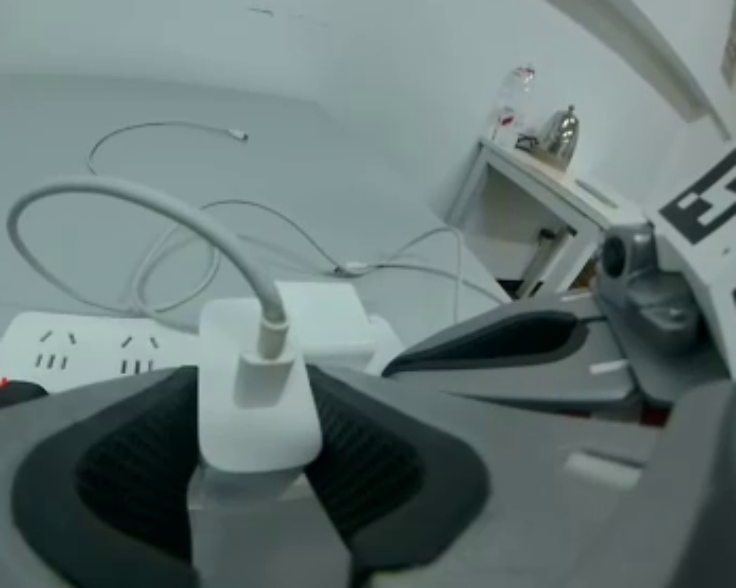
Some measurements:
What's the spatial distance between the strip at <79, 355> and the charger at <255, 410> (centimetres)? 9.4 cm
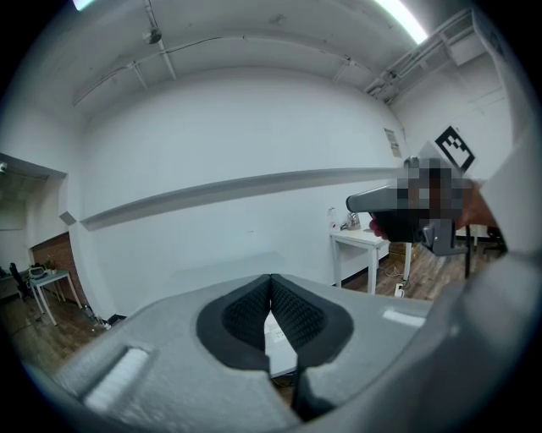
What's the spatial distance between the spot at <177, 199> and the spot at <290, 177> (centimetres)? 118.5 cm
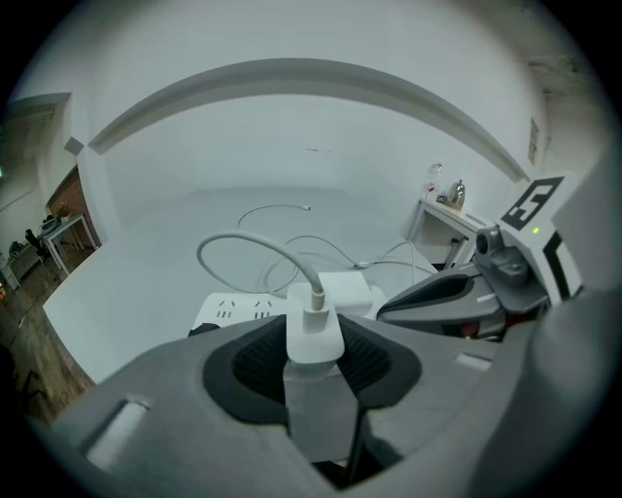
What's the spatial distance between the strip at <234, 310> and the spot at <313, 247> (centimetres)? 20.4 cm
